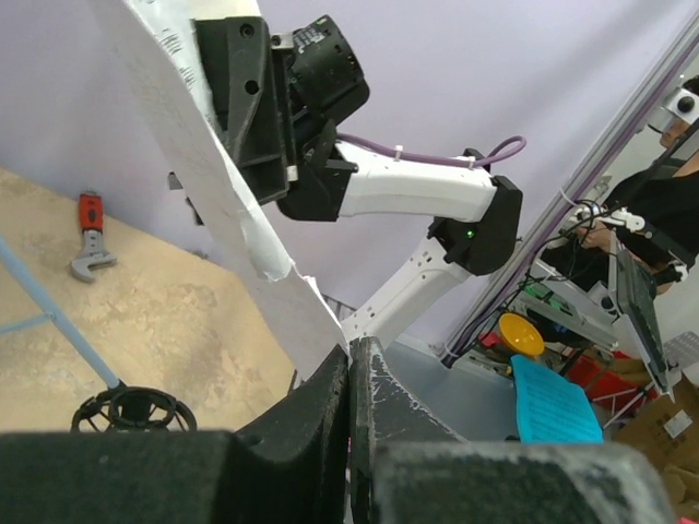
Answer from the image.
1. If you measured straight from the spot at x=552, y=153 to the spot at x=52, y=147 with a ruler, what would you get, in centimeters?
87.8
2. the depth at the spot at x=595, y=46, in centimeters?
67.6
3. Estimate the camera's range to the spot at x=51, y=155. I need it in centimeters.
88.5
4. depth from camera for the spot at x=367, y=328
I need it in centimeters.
60.7
